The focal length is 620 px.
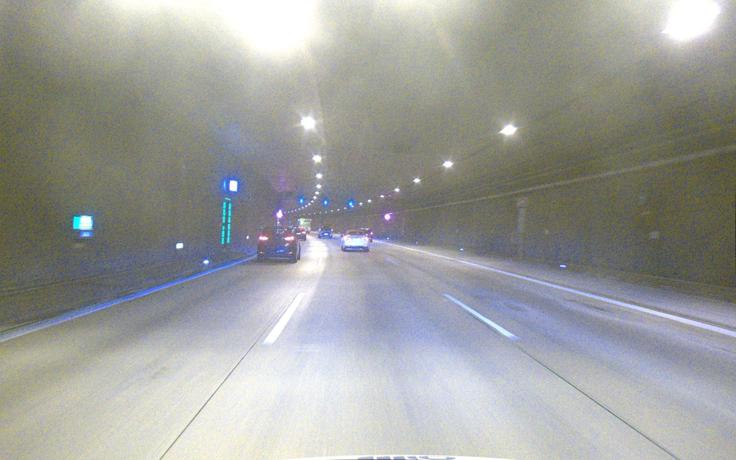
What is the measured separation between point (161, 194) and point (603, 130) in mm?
14984

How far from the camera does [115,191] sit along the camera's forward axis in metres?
16.6

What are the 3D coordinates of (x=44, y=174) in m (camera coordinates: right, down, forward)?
(-6.75, -1.02, 12.66)

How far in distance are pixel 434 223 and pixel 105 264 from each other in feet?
150

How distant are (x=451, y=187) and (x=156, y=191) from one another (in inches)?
1262

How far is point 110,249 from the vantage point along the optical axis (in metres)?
16.4

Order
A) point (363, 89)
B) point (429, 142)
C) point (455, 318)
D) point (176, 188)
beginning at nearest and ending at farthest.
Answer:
point (455, 318) < point (363, 89) < point (176, 188) < point (429, 142)

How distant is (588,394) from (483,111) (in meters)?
13.8

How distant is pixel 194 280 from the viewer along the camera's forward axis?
18552mm

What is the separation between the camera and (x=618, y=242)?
22.4m

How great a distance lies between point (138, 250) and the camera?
61.5ft

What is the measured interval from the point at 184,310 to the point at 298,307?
2.13 metres

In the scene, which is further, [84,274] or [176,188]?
[176,188]

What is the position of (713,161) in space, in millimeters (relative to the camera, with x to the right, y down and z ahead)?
(9227, -1661, 16797)

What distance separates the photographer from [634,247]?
21222mm

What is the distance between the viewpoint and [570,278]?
20.6 m

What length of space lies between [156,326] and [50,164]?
546 cm

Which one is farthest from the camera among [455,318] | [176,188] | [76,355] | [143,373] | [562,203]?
[562,203]

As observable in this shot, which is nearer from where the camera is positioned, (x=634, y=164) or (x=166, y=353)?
(x=166, y=353)

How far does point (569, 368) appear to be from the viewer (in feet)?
23.0

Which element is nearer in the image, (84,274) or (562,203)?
(84,274)

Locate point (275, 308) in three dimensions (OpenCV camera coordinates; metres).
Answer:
(-1.93, 1.52, 12.06)

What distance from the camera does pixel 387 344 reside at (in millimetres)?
8371
